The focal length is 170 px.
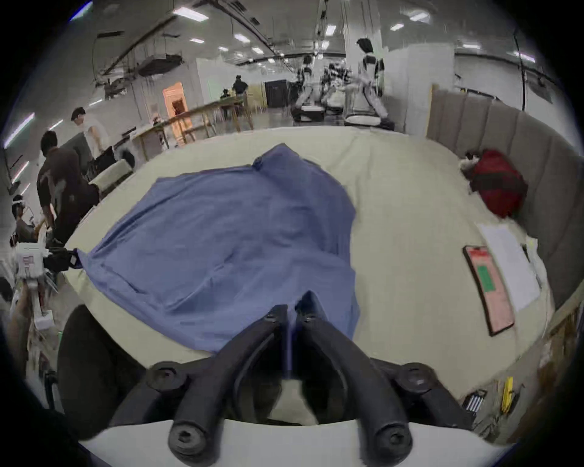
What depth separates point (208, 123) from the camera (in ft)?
8.10

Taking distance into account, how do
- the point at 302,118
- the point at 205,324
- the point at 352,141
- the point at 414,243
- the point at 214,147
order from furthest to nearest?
the point at 302,118
the point at 214,147
the point at 352,141
the point at 414,243
the point at 205,324

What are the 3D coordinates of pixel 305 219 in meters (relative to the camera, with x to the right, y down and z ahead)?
(0.022, -0.023, 0.279)

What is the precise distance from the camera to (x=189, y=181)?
444 mm

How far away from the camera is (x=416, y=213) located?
0.27 meters

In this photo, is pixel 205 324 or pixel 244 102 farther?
pixel 244 102

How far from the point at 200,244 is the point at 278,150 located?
280mm

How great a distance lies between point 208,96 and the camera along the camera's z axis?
4793mm

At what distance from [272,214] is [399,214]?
230 mm

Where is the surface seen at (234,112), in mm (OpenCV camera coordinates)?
(-629, -1326, 1521)

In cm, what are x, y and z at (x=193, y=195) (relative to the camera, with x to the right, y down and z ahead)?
(-24.5, -9.5, 38.0)

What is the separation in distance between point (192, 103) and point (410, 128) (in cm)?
722.9

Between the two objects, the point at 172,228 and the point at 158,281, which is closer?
the point at 158,281

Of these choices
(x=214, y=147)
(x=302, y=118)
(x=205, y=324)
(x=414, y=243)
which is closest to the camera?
(x=205, y=324)

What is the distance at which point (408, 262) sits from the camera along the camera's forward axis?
0.675 feet

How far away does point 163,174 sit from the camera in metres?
0.59

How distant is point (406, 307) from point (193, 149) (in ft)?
3.77

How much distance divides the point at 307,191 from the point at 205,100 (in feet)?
24.54

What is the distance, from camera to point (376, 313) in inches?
6.61

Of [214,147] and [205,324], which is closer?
[205,324]

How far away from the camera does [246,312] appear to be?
0.525 ft

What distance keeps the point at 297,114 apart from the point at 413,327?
3.84 meters

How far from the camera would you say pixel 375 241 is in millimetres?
239
